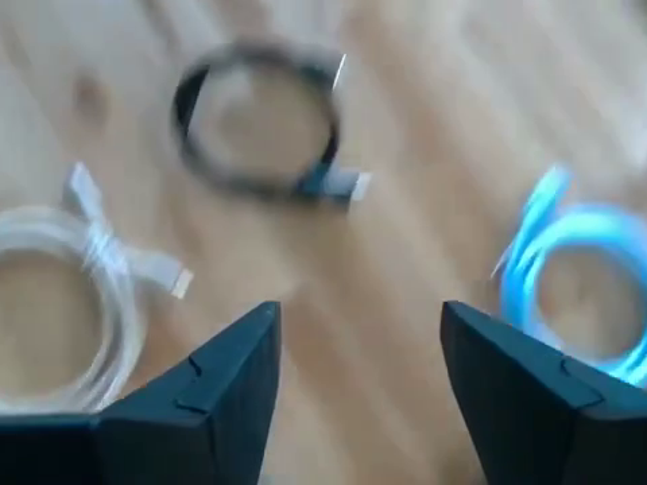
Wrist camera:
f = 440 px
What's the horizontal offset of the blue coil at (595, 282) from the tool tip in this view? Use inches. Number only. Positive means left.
-7.8

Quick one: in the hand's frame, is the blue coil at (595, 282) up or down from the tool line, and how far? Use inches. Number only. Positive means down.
3.6

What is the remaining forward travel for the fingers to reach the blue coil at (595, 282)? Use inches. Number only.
8.3

